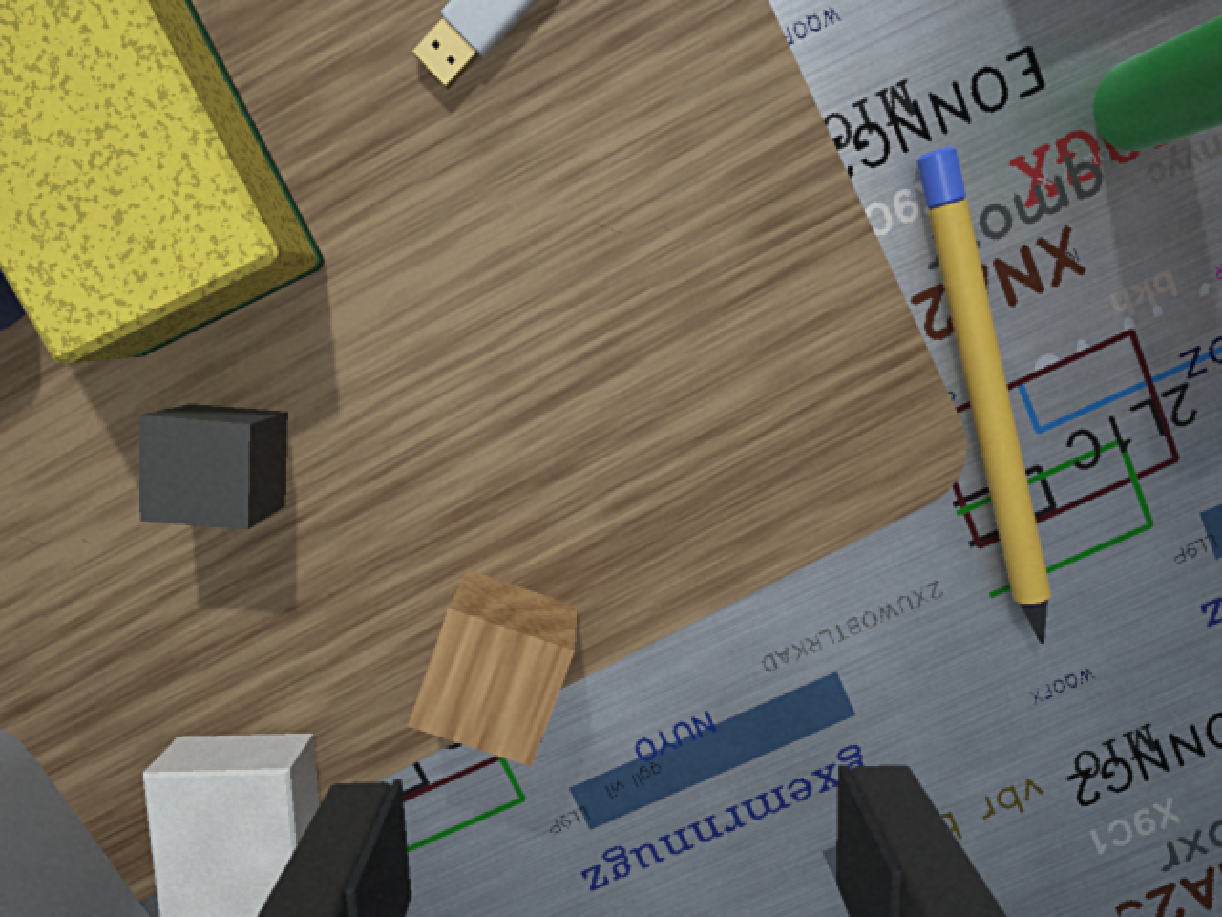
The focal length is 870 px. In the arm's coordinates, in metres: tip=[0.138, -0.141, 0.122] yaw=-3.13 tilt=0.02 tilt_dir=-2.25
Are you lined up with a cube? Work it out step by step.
Cube: pixel (212, 465)
Going straight down, the gripper lands at: (610, 593)
Offset right in the image ≈ -0.099 m
Offset up in the image ≈ 0.047 m
Image right, in the arm's axes = (cos(yaw), sin(yaw)) = (cos(-3.13), sin(-3.13)) = (-1.000, -0.012)
Image up, in the arm's axes = (-sin(yaw), cos(yaw)) = (0.012, -1.000)
Move = offset right × image right + offset up × image up = -0.099 × (-1.000, -0.012) + 0.047 × (0.012, -1.000) = (0.100, -0.046) m
Target = tip + move = (0.138, -0.141) + (0.100, -0.046) = (0.238, -0.187) m
Length of the move = √(0.100² + (-0.046)²) = 0.110 m
Lined up (within 0.02 m)? 0.110 ≥ 0.02, so no
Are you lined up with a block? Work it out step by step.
Block: pixel (497, 667)
Going straight down, the gripper lands at: (610, 593)
Offset right in the image ≈ -0.030 m
Offset up in the image ≈ -0.008 m
Image right, in the arm's axes = (cos(yaw), sin(yaw)) = (cos(-3.13), sin(-3.13)) = (-1.000, -0.012)
Image up, in the arm's axes = (-sin(yaw), cos(yaw)) = (0.012, -1.000)
Move = offset right × image right + offset up × image up = -0.030 × (-1.000, -0.012) + (-0.008) × (0.012, -1.000) = (0.030, 0.008) m
Target = tip + move = (0.138, -0.141) + (0.030, 0.008) = (0.168, -0.133) m
Length of the move = √(0.030² + 0.008²) = 0.031 m
Lined up (within 0.02 m)? 0.031 ≥ 0.02, so no
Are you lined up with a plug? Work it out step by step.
Plug: pixel (466, 35)
Going straight down, the gripper lands at: (610, 593)
Offset right in the image ≈ -0.031 m
Offset up in the image ≈ 0.152 m
Image right, in the arm's axes = (cos(yaw), sin(yaw)) = (cos(-3.13), sin(-3.13)) = (-1.000, -0.012)
Image up, in the arm's axes = (-sin(yaw), cos(yaw)) = (0.012, -1.000)
Move = offset right × image right + offset up × image up = -0.031 × (-1.000, -0.012) + 0.152 × (0.012, -1.000) = (0.033, -0.152) m
Target = tip + move = (0.138, -0.141) + (0.033, -0.152) = (0.171, -0.293) m
Length of the move = √(0.033² + (-0.152)²) = 0.156 m
Lined up (within 0.02 m)? 0.156 ≥ 0.02, so no
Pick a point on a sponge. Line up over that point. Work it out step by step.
Sponge: pixel (132, 178)
Going straight down, the gripper lands at: (610, 593)
Offset right in the image ≈ -0.106 m
Offset up in the image ≈ 0.115 m
Image right, in the arm's axes = (cos(yaw), sin(yaw)) = (cos(-3.13), sin(-3.13)) = (-1.000, -0.012)
Image up, in the arm's axes = (-sin(yaw), cos(yaw)) = (0.012, -1.000)
Move = offset right × image right + offset up × image up = -0.106 × (-1.000, -0.012) + 0.115 × (0.012, -1.000) = (0.107, -0.114) m
Target = tip + move = (0.138, -0.141) + (0.107, -0.114) = (0.245, -0.255) m
Length of the move = √(0.107² + (-0.114)²) = 0.156 m
Lined up before moving (within 0.02 m)? 0.156 ≥ 0.02, so no
